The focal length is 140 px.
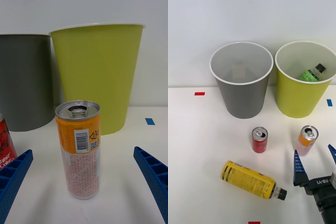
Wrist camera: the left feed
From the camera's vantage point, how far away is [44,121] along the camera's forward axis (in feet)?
1.27

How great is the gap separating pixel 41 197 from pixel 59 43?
265 mm

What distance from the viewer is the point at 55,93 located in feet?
1.59

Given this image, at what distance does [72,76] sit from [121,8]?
0.830 ft

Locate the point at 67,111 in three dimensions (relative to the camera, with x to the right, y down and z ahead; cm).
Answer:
(-1.8, -0.1, 15.6)

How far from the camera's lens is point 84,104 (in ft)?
0.56

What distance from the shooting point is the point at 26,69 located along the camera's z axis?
301 mm

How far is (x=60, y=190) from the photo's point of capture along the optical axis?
0.21 meters

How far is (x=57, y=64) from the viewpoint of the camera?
0.31 m

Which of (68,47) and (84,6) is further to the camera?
(84,6)

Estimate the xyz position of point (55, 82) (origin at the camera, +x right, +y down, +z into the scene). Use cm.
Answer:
(-9.5, -10.0, 46.3)

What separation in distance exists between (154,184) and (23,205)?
0.18 metres

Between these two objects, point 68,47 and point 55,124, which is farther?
point 55,124

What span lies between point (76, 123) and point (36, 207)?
144 millimetres

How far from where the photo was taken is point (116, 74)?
0.875ft

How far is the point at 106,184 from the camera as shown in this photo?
0.706 feet

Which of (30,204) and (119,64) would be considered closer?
(30,204)

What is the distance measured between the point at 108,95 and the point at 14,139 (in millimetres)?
251

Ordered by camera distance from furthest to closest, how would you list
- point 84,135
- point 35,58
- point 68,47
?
1. point 35,58
2. point 68,47
3. point 84,135

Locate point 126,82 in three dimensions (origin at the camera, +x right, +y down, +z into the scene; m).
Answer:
(0.091, -0.062, 0.289)

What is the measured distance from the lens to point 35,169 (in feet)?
0.82

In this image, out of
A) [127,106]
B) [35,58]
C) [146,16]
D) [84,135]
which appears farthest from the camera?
[146,16]
